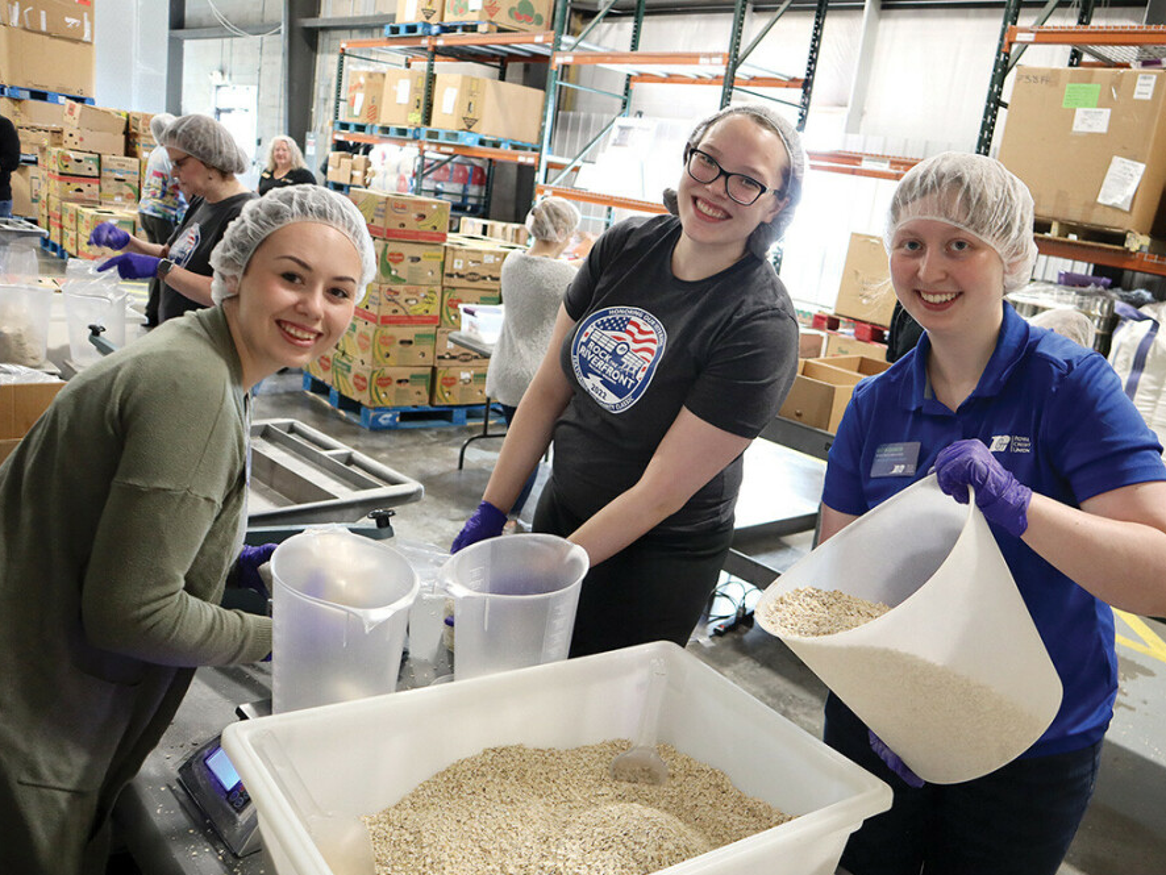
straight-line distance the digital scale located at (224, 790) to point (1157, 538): 1.23 metres
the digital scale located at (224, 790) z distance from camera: 1.39 metres
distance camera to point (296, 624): 1.41 metres
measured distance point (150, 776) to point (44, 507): 0.39 metres
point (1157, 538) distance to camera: 1.43 metres
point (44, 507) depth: 1.50 metres
